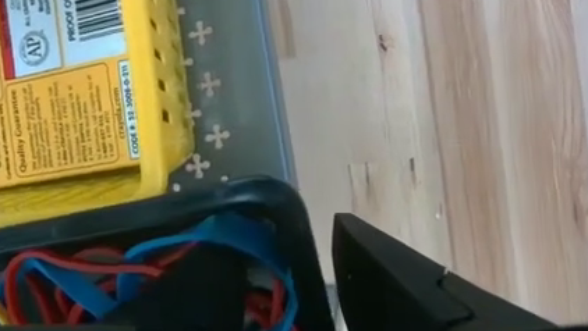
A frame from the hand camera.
1. what's the real distance pixel (x=389, y=77) to pixel (x=401, y=66)
Use inches. Number only.
0.4
2. Estimate the distance between the camera and pixel (x=314, y=160). Use inches. Number only.
11.2
3. Let me know the depth of pixel (x=427, y=167). Use inches. Number only.
10.8
4. How far back from the lens is pixel (x=389, y=77) (inches)? Number only.
10.9
